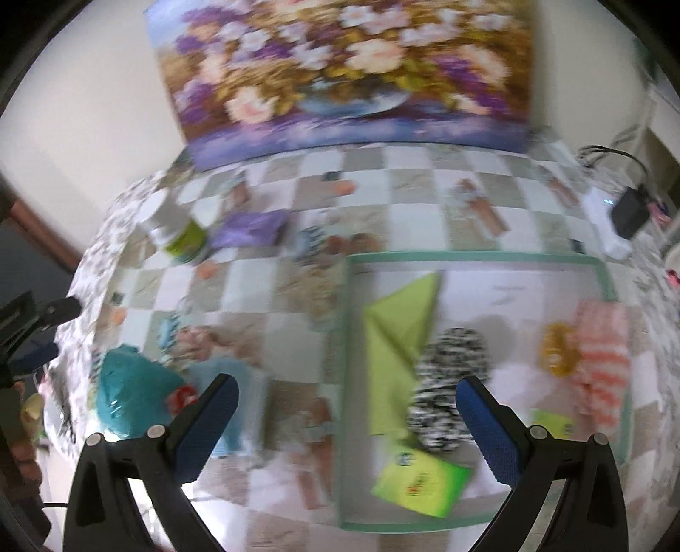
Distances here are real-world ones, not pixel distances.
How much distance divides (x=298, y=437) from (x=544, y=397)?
0.744 ft

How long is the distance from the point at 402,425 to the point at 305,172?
0.34m

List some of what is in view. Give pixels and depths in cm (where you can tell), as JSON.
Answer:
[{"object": "pink striped cloth", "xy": [603, 361]}, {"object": "lime cloth", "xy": [399, 339], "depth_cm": 20.9}, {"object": "green-rimmed tray", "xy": [603, 271]}]

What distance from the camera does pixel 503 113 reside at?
0.27 m

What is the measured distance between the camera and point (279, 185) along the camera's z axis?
1.115 feet

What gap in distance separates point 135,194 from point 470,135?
733 mm

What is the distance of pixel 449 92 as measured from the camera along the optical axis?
0.27m

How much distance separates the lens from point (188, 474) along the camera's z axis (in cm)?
5.7

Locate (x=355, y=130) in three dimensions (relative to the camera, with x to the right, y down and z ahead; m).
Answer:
(0.017, -0.261, 0.342)

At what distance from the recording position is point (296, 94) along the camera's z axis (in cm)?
29.7

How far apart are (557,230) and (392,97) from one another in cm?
29.2

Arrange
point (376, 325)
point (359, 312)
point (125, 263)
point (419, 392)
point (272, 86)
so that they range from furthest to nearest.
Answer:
point (125, 263) > point (272, 86) > point (359, 312) > point (376, 325) > point (419, 392)

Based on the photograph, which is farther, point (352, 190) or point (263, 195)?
point (263, 195)

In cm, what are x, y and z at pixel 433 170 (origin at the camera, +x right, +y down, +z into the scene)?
(11.9, -17.3, 30.6)

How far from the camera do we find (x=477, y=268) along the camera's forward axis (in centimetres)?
23.4

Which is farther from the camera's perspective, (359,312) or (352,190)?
(352,190)

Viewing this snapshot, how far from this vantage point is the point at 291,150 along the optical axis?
380 mm

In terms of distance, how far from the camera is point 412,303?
0.724ft
